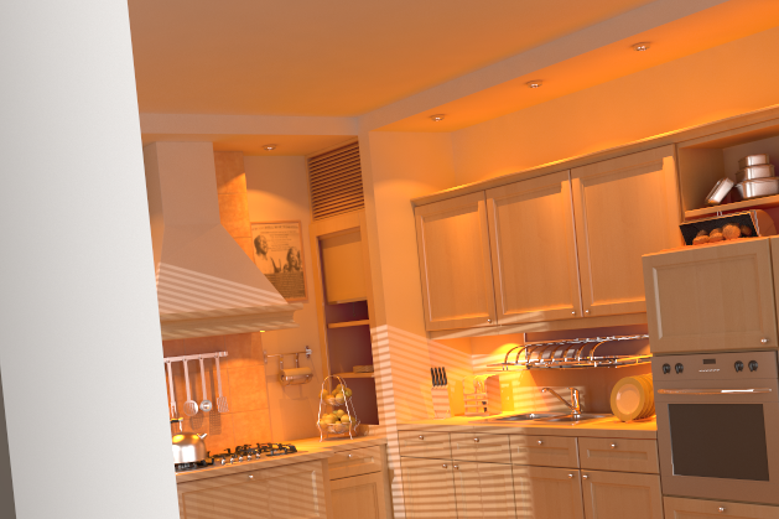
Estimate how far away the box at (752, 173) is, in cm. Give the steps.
Edge pixels: (735, 175), (774, 169)
Real span ≈ 16.6 cm
Span in pixels = √((774 − 735)² + (175 − 169)²) = 39 px
Focal length ≈ 1100 px
Distance from the camera = focal length × real span ÷ span in pixels = 1100 × 16.6 ÷ 39 = 468.2 cm
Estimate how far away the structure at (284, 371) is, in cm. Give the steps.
Edge pixels: (265, 360), (312, 353)
Real span ≈ 28.4 cm
Span in pixels = √((312 − 265)² + (360 − 353)²) = 48 px
Distance from the camera = focal length × real span ÷ span in pixels = 1100 × 28.4 ÷ 48 = 650.8 cm
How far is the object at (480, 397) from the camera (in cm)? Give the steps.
Edge pixels: (483, 376), (483, 416)
Real span ≈ 22.5 cm
Span in pixels = 416 − 376 = 40 px
Distance from the camera = focal length × real span ÷ span in pixels = 1100 × 22.5 ÷ 40 = 618.8 cm
